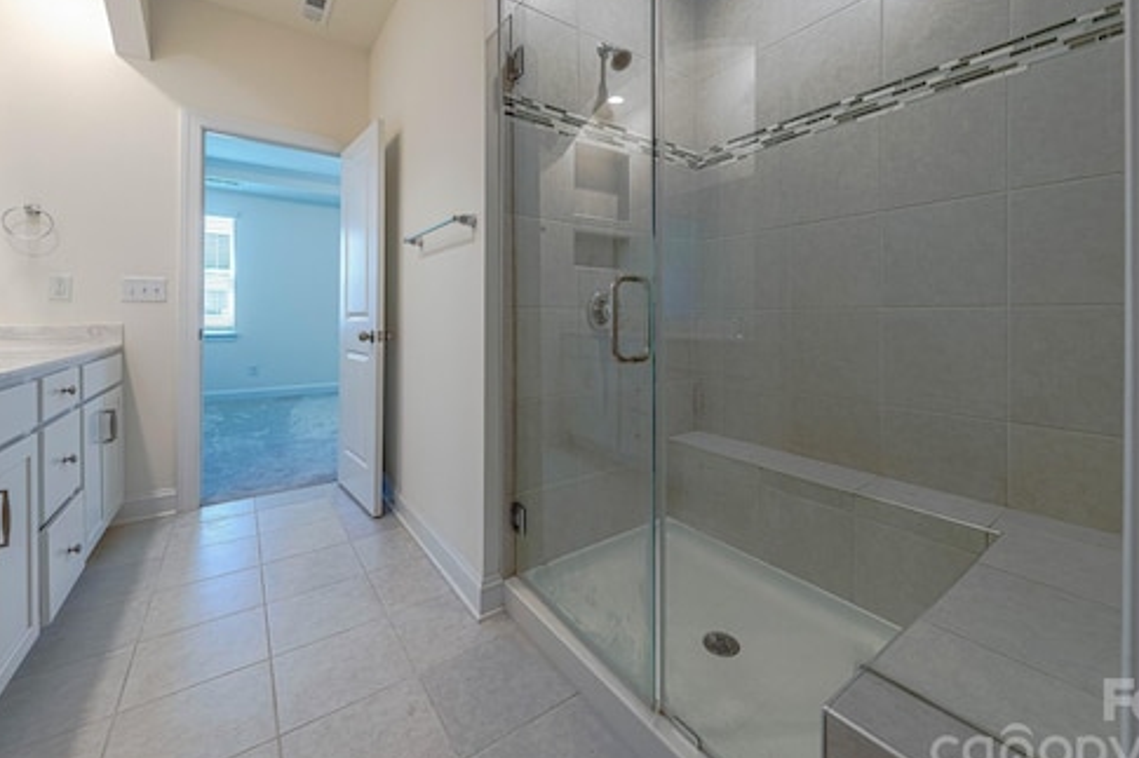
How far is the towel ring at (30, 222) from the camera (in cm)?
202.1
